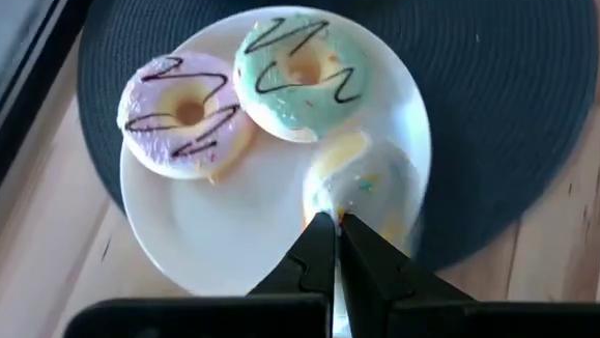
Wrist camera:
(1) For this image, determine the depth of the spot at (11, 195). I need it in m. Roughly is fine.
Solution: I'd estimate 0.26 metres.
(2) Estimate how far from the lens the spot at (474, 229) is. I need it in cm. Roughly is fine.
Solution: Depth: 19 centimetres.
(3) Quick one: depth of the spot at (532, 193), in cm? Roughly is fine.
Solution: 19 centimetres, roughly.
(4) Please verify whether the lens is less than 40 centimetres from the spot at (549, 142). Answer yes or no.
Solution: yes
